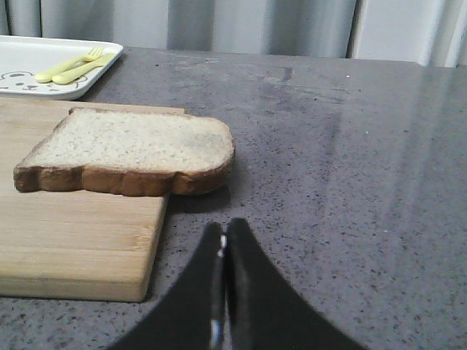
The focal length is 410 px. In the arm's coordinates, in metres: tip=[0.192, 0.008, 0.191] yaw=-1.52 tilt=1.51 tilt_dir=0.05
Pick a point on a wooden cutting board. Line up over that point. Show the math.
Wooden cutting board: at (50, 234)
Spot straight below the gripper: below the image
Error right in the image ≈ -0.097 m
Error up in the image ≈ 0.094 m
Image right, in the arm's axes = (cos(yaw), sin(yaw)) = (cos(-1.52), sin(-1.52)) = (0.051, -0.999)
Image up, in the arm's axes = (-sin(yaw), cos(yaw)) = (0.999, 0.051)
Move = error right × image right + error up × image up = -0.097 × (0.051, -0.999) + 0.094 × (0.999, 0.051) = (0.089, 0.102) m
New position = tip + move = (0.192, 0.008) + (0.089, 0.102) = (0.281, 0.110) m
Distance to move = √(0.089² + 0.102²) = 0.135 m
Already lined up (within 0.02 m)? 0.135 ≥ 0.02, so no
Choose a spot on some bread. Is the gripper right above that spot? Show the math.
Bread: at (129, 151)
Spot straight below the gripper: below the image
Error right in the image ≈ -0.068 m
Error up in the image ≈ 0.166 m
Image right, in the arm's axes = (cos(yaw), sin(yaw)) = (cos(-1.52), sin(-1.52)) = (0.051, -0.999)
Image up, in the arm's axes = (-sin(yaw), cos(yaw)) = (0.999, 0.051)
Move = error right × image right + error up × image up = -0.068 × (0.051, -0.999) + 0.166 × (0.999, 0.051) = (0.162, 0.076) m
New position = tip + move = (0.192, 0.008) + (0.162, 0.076) = (0.354, 0.084) m
Distance to move = √(0.162² + 0.076²) = 0.179 m
Lined up (within 0.02 m)? 0.179 ≥ 0.02, so no
